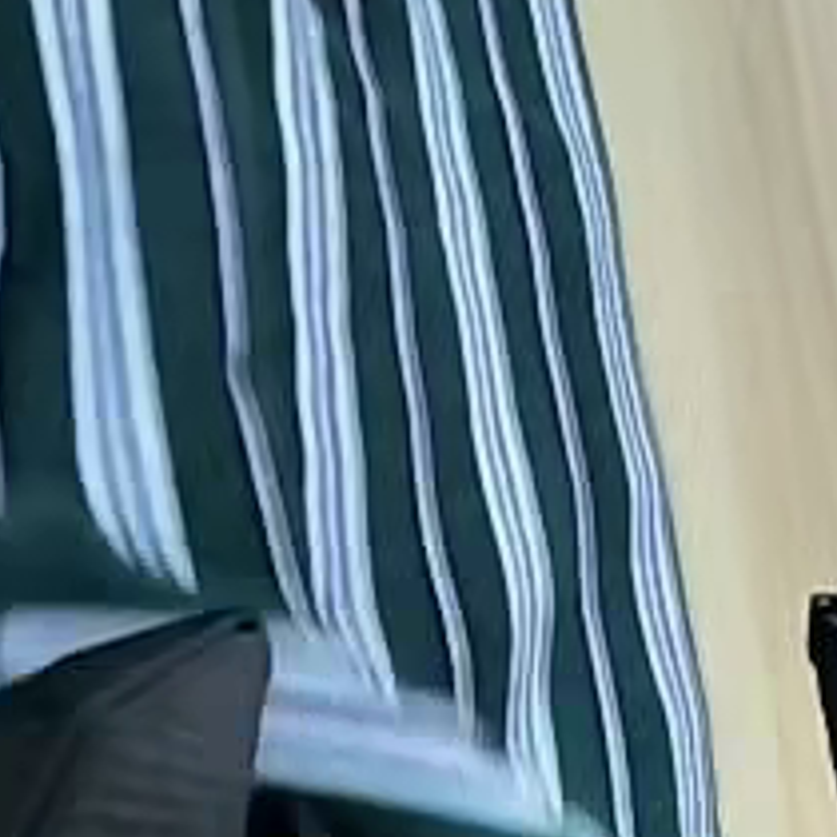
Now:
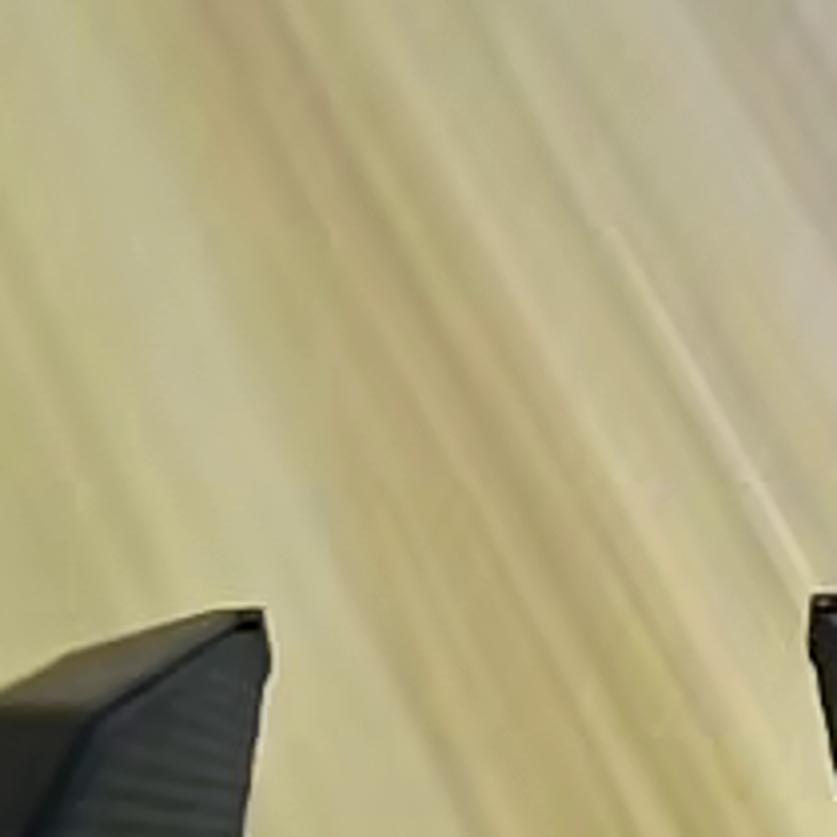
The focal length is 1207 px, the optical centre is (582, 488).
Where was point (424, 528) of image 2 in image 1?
[827, 529]
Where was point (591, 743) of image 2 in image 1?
out of view
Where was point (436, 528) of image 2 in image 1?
[834, 533]
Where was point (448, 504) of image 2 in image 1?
out of view
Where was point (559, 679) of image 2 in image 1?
out of view
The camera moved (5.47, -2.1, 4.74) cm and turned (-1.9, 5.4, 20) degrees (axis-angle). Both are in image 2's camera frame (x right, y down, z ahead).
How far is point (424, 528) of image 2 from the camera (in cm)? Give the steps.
Same point in image 1: (827, 529)
Lens distortion: small
Without the rotation = (827, 529) rotated by (1.9, -5.4, -20) degrees = (705, 424)
Parallax in x = 705 − 424 = 281 px
Pixels from centre = 705 − 582 = 123 px
Depth = (focal length × move right − pixels from centre × move ahead) ÷ parallax = (1207 × 5.47 − 123 × 4.74) ÷ 281 = (6602.29 − 583.02) ÷ 281 = 6019.27 ÷ 281 = 21.4 cm
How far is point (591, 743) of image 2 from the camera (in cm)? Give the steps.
Same point in image 1: out of view, so can't triangulate
Estimated depth ≈ 21.0 cm
